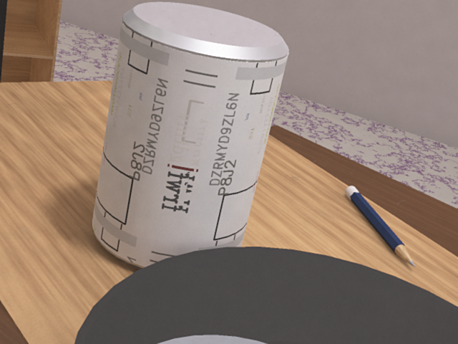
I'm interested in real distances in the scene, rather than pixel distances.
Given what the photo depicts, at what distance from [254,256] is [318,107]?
3466 mm

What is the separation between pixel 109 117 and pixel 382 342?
15.2 centimetres

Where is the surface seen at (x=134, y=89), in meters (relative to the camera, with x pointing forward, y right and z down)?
(0.303, -0.039, -0.034)

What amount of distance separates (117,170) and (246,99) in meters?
0.066

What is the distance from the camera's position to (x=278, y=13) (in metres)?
3.727

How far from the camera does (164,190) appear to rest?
0.311m

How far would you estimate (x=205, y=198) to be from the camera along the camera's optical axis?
0.314 metres

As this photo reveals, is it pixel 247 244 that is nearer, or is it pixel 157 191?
pixel 157 191

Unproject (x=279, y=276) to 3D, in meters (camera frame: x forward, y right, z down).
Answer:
(0.317, 0.022, 0.045)

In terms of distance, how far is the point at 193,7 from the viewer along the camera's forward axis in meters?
0.342

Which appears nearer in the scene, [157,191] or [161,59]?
[161,59]

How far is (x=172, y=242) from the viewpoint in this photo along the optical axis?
32.1cm

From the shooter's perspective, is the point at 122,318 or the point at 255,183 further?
the point at 255,183

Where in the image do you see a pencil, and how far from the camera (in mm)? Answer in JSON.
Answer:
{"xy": [378, 223], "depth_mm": 416}

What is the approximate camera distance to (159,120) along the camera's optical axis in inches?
11.81

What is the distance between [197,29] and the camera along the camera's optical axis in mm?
304

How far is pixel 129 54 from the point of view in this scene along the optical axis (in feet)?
0.990

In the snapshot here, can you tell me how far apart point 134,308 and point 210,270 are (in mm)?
44
